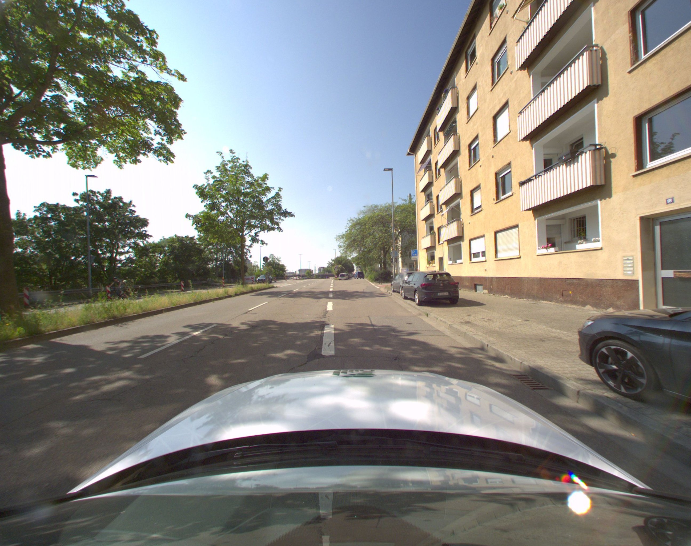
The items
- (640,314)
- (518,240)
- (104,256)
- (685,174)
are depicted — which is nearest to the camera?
(640,314)

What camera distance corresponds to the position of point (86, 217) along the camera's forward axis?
80.7 ft

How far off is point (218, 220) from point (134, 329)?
45.5 ft

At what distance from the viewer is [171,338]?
20.9ft

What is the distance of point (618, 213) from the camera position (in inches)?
270

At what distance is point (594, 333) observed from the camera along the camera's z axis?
10.6 ft

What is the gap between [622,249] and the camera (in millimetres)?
6786

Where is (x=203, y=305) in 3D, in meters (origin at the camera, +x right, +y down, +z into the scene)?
(-7.42, 1.67, 13.08)

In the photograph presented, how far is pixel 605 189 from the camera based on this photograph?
718cm

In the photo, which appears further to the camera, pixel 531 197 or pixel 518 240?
pixel 518 240

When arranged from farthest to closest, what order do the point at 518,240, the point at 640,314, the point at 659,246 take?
the point at 518,240 > the point at 659,246 > the point at 640,314

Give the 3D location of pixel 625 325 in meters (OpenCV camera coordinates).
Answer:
(3.03, 0.59, 2.85)

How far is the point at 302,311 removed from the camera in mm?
10657

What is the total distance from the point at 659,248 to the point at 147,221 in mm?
40593

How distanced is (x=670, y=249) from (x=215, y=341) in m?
11.9

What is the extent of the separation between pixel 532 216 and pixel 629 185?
3595 millimetres

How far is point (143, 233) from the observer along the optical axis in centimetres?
2879

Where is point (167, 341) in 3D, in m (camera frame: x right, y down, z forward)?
(-4.30, 1.62, 6.07)

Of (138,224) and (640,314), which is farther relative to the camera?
(138,224)

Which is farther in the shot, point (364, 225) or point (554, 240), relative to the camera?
point (364, 225)

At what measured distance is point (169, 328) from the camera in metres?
7.51

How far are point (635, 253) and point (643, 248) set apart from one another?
15cm

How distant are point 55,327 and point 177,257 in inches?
1278
